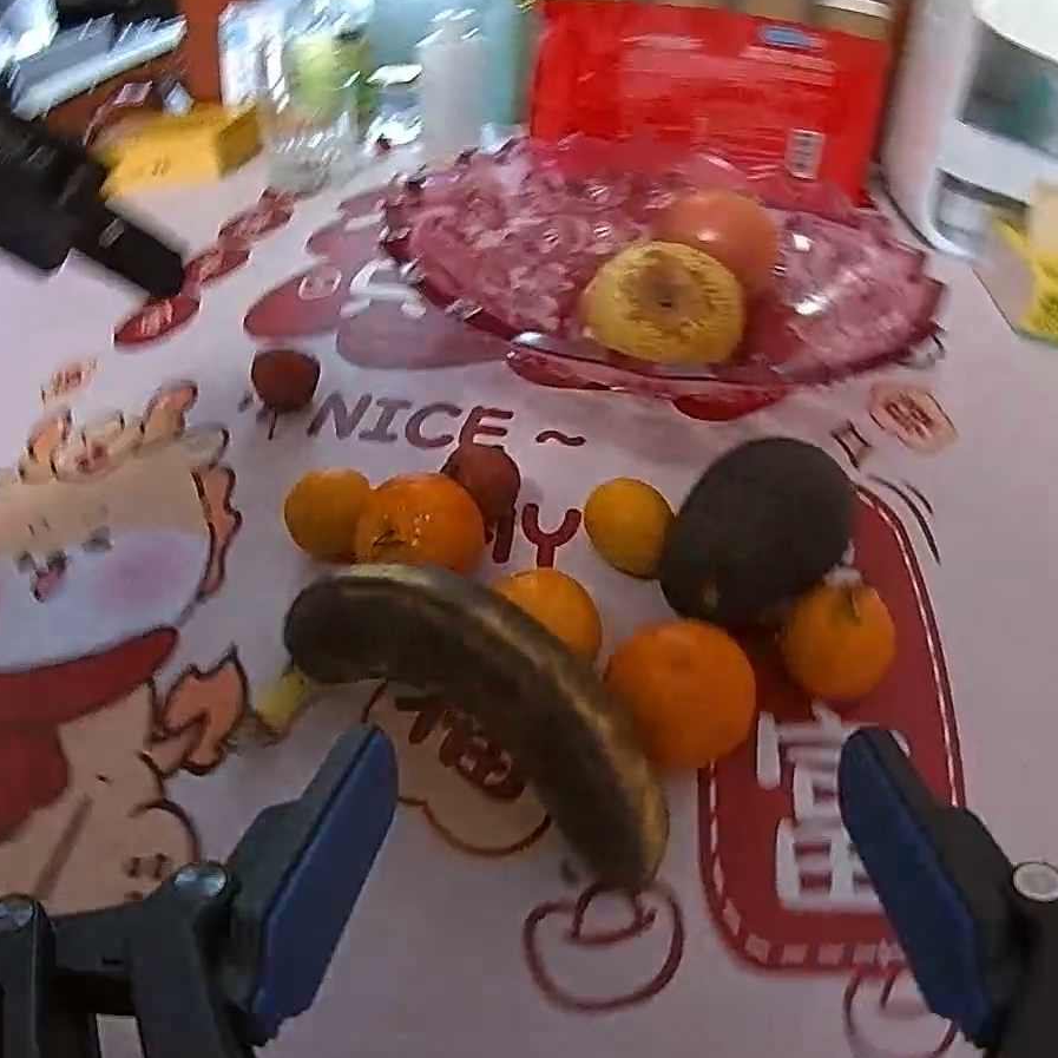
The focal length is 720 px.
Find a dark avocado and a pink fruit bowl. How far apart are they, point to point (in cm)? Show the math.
Dark avocado: pixel (762, 531), depth ~ 22.6 cm
Pink fruit bowl: pixel (499, 238), depth ~ 37.6 cm
Offset in the image plane ~ 20.1 cm
Depth offset = 37.6 - 22.6 = 15.0 cm
Total distance = sqrt(offset in the image plane**2 + depth offset**2) = sqrt(20.1**2 + 15.0**2) = 25.1 cm
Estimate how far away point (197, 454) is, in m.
0.288
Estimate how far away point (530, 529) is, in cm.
27.8
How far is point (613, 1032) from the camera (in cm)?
16.2
